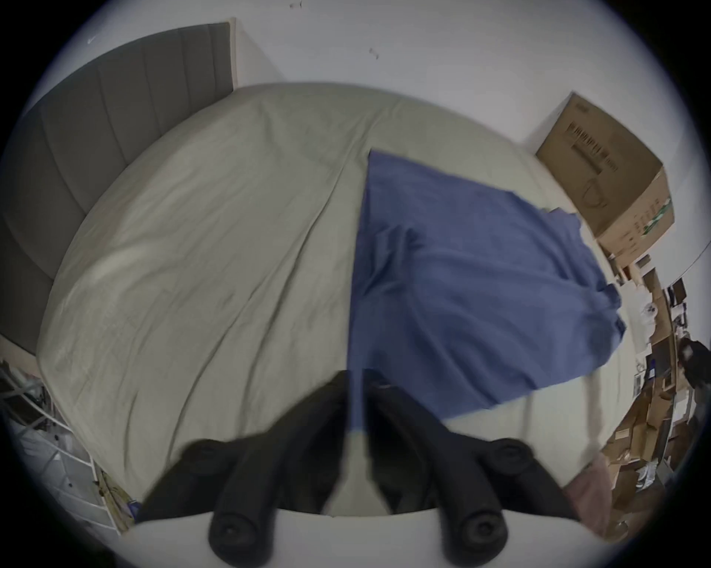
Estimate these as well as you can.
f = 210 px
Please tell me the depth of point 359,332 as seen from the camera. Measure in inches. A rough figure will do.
It's roughly 7 in from the lens.
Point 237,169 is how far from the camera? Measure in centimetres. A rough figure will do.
24 cm, roughly.
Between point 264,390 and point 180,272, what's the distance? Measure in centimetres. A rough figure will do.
Estimated: 14 cm.
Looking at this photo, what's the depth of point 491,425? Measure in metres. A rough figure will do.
Roughly 0.14 m from the viewpoint.
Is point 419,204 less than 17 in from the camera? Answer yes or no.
Yes.
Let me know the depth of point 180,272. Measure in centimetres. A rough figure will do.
16 cm.
